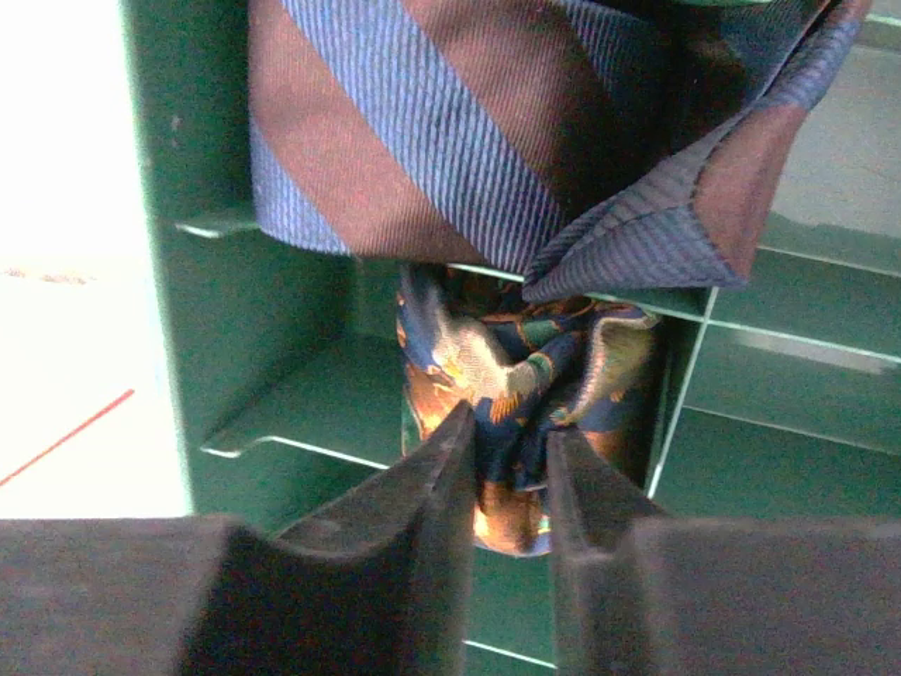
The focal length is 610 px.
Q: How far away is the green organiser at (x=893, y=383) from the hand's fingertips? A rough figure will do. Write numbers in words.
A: five inches
